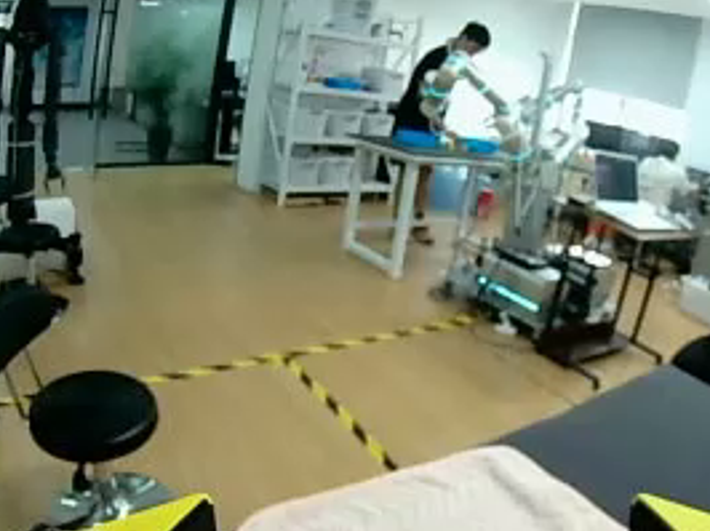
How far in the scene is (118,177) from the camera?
4.14m

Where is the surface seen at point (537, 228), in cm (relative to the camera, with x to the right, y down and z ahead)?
(93.8, -19.8, 280.7)

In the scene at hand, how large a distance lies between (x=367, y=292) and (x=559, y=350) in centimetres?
96.9

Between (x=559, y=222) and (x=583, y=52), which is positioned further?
(x=583, y=52)

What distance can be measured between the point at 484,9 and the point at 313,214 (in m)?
2.25

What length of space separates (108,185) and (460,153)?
2.53 m

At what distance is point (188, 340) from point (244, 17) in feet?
10.57

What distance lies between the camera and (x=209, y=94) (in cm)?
453.0

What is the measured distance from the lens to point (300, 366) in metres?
2.03

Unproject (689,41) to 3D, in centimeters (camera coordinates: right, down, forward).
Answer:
(273.4, -192.9, 385.8)

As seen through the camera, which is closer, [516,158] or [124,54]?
[516,158]

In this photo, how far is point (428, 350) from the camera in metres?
2.31

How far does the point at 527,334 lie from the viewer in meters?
2.55

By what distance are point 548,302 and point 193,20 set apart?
3610 mm

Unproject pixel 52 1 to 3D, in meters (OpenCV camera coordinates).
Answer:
(-2.438, -2.086, 3.659)

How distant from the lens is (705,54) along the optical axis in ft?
12.43

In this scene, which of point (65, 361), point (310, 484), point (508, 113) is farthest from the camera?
point (508, 113)

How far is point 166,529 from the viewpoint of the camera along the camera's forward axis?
0.09 meters

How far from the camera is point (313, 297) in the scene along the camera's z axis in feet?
8.66

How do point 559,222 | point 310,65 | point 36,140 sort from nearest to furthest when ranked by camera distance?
point 36,140
point 559,222
point 310,65

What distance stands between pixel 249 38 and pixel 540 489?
453.5 centimetres

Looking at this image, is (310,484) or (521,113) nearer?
(310,484)

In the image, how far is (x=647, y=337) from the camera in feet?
8.90
